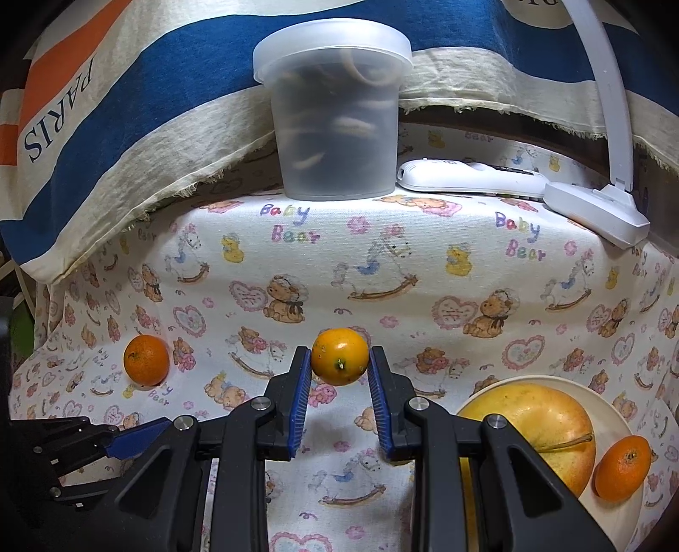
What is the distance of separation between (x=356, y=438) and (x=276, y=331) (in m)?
0.093

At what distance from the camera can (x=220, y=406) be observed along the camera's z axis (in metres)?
0.177

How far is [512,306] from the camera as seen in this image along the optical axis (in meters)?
0.133

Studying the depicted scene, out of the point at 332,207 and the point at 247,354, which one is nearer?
the point at 332,207

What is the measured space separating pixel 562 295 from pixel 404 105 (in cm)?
16.8

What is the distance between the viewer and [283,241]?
0.139 metres

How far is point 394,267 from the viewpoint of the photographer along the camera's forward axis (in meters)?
0.135

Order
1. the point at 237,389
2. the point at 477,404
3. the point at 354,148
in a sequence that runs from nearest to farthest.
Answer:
the point at 477,404
the point at 354,148
the point at 237,389

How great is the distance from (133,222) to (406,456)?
19.9 cm

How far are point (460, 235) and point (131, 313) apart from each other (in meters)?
0.294

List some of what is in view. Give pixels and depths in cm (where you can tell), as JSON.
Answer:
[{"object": "mandarin", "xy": [621, 467]}, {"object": "large yellow apple", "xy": [531, 424], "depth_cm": 7.8}, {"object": "white remote", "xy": [471, 180], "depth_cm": 14.8}, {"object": "lidded translucent tub", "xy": [335, 114], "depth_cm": 11.7}, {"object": "cream plate", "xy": [601, 423]}, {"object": "small orange fruit", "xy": [340, 356], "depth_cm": 10.5}]

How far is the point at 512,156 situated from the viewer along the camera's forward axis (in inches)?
7.11

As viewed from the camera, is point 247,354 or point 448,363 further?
point 247,354

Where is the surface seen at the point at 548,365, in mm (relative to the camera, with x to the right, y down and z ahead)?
(161, 61, 146)

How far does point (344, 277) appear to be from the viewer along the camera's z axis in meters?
0.143

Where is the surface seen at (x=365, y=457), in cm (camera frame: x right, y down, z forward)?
(1.7, 11.1, 14.3)

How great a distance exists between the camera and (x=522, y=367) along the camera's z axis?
152mm

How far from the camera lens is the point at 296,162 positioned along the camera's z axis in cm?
13.8
